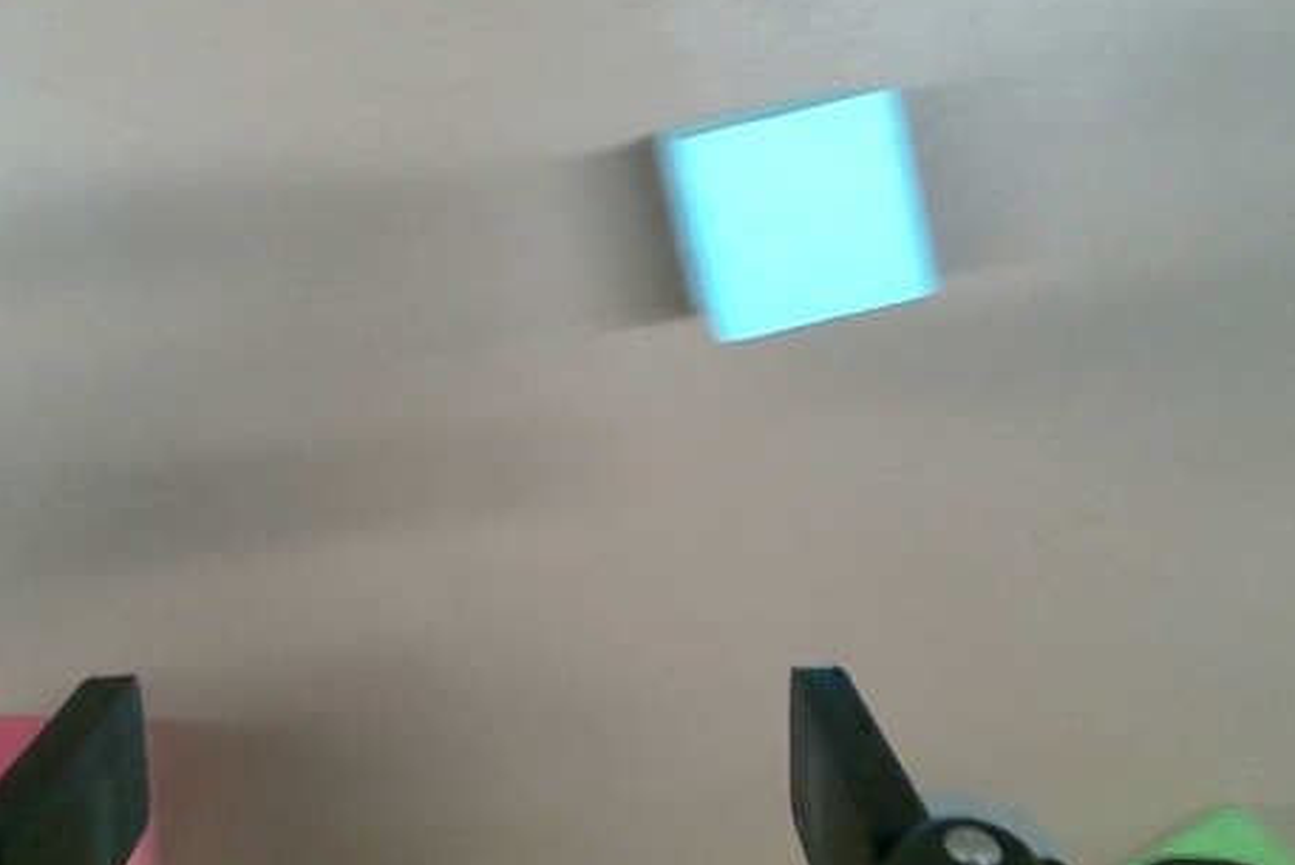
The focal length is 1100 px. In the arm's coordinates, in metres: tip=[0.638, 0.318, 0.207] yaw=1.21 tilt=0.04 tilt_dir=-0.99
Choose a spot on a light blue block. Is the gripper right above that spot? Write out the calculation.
Light blue block: at (800, 222)
Spot straight below the gripper: (522, 369)
Offset right in the picture ≈ 0.080 m
Offset up in the picture ≈ 0.055 m
Picture right, in the arm's axes = (cos(yaw), sin(yaw)) = (cos(1.21), sin(1.21)) = (0.353, 0.936)
Picture up, in the arm's axes = (-sin(yaw), cos(yaw)) = (-0.936, 0.353)
Move = offset right · picture right + offset up · picture up = 0.080 · (0.353, 0.936) + 0.055 · (-0.936, 0.353) = (-0.023, 0.094) m
New position = tip + move = (0.638, 0.318) + (-0.023, 0.094) = (0.615, 0.412) m
Length of the move = √((-0.023)² + 0.094²) = 0.097 m
Lined up (within 0.02 m)? 0.097 ≥ 0.02, so no
